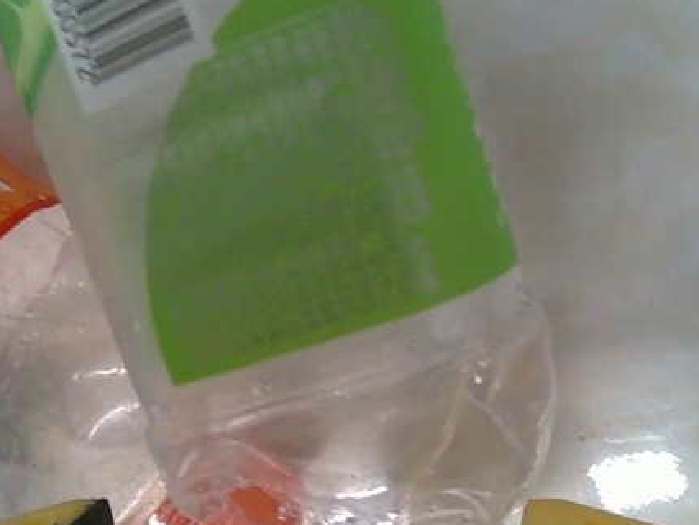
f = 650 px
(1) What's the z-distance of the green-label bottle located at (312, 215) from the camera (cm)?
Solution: 7.0 centimeters
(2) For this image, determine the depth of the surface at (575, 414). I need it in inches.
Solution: 5.0 inches
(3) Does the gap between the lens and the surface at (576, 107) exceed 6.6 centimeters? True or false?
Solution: true
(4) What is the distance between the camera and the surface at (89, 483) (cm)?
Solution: 10.8 centimeters
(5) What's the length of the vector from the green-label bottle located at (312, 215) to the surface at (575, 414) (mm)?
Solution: 82 millimeters
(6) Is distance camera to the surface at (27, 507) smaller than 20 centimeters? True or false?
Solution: true
